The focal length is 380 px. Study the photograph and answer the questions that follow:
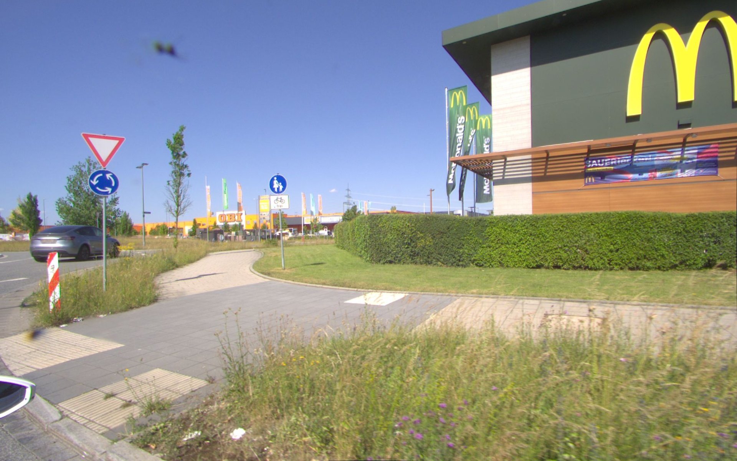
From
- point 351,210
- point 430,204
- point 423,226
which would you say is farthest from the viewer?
point 351,210

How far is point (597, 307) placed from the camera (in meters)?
5.94

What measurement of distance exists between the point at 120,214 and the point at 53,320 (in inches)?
2156

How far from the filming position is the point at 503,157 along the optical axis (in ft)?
52.1

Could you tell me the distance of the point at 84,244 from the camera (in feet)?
56.9

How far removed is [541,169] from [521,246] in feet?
21.7

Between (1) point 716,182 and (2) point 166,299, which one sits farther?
(1) point 716,182

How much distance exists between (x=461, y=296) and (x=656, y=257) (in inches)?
208

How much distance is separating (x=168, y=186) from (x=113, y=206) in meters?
38.5

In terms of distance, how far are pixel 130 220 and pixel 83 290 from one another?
6642 cm

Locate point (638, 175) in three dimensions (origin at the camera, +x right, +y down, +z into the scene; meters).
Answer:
(9.89, -2.18, 13.82)

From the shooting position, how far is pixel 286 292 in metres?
8.42

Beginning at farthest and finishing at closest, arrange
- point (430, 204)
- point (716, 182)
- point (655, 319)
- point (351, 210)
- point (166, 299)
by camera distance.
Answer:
point (351, 210), point (430, 204), point (716, 182), point (166, 299), point (655, 319)

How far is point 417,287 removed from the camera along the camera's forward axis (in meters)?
8.22

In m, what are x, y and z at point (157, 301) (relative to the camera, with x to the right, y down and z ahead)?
(-4.39, 1.27, 7.82)

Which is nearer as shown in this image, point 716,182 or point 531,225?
point 531,225

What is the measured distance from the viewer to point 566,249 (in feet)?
32.2

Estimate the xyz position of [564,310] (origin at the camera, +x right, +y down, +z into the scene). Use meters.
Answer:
(3.01, 1.08, 5.78)

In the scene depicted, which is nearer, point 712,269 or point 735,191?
point 712,269

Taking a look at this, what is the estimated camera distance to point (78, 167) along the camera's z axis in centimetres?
4840

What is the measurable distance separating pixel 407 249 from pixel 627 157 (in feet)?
29.7

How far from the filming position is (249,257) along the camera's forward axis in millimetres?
17857

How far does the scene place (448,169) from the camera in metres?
25.0
